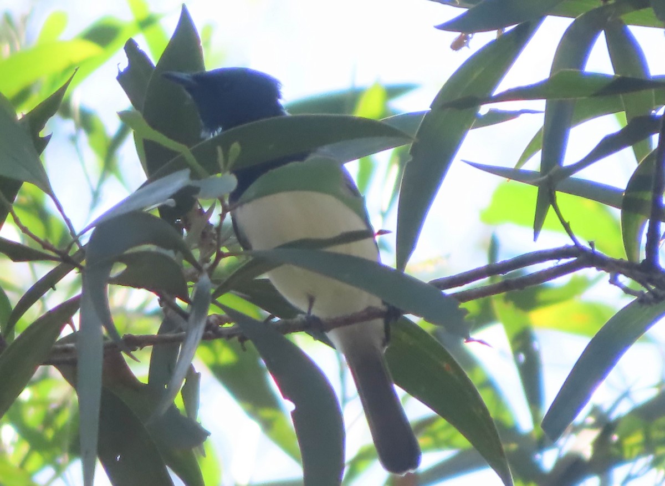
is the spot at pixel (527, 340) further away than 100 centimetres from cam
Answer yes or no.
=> no
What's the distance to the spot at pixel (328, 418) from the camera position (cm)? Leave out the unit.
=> 42.5
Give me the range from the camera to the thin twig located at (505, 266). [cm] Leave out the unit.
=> 42.5
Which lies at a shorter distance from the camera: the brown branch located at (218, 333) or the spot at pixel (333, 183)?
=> spot at pixel (333, 183)
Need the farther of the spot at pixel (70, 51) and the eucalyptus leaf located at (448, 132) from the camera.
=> spot at pixel (70, 51)
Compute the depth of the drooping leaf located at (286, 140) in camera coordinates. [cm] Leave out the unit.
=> 40.6
